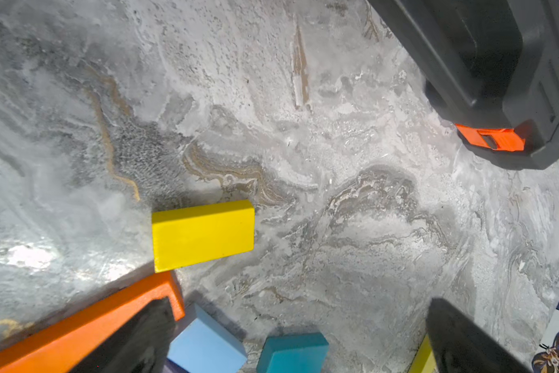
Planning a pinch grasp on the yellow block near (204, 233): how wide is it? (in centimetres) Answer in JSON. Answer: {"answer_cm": 3.2}
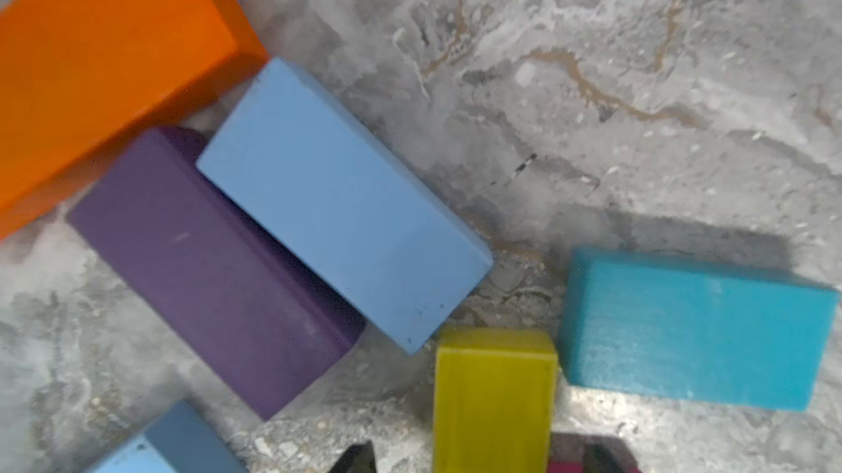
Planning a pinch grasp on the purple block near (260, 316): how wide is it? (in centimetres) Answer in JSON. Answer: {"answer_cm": 2.9}
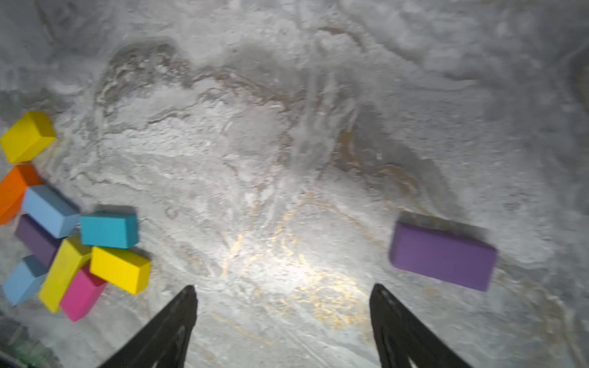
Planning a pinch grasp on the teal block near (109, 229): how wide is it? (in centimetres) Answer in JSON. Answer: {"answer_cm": 3.3}
